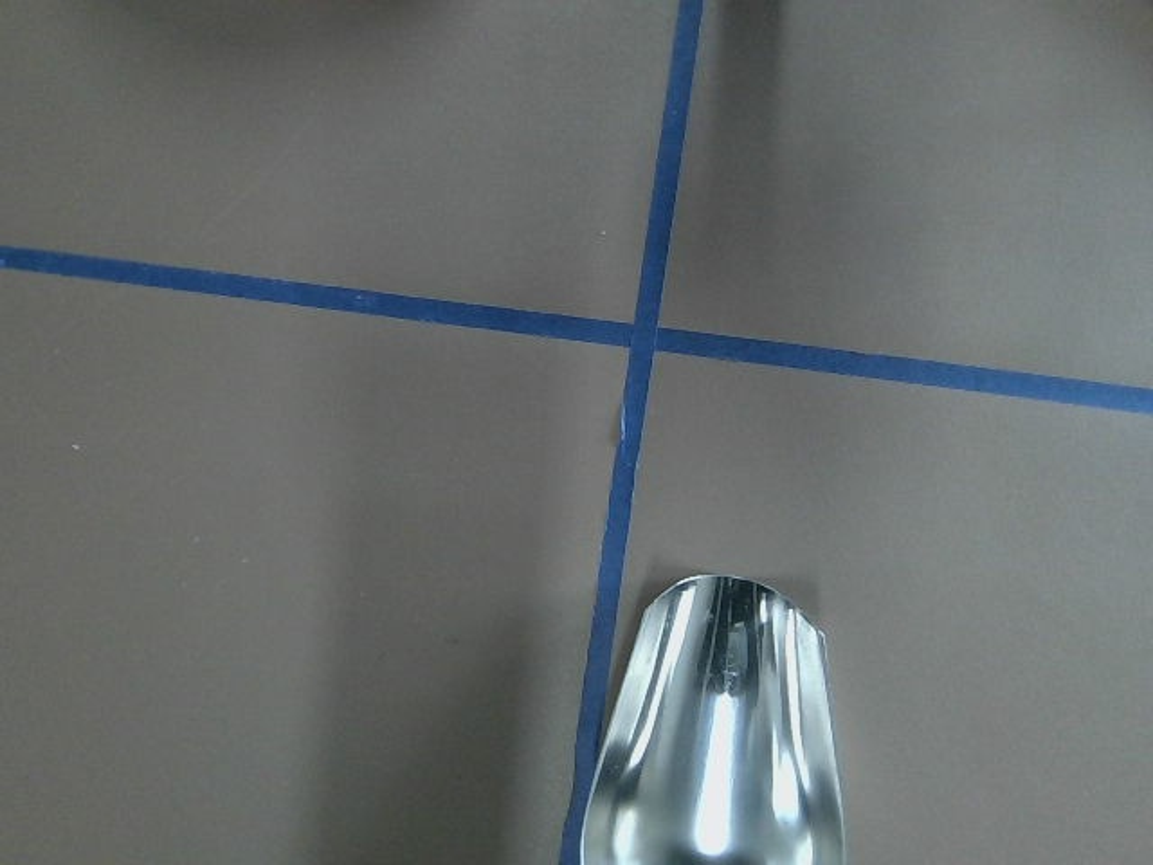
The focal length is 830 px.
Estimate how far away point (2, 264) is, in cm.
36.9
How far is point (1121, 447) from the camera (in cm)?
33.4
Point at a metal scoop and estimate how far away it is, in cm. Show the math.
Location: (717, 761)
Edges: (611, 719), (829, 719)
Apparent size = 829 - 611 = 218 px
Real size ~ 8.5 cm
Depth = focal length * real size / apparent size = 830 * 8.5 / 218 = 32.4 cm
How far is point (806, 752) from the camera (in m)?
0.32
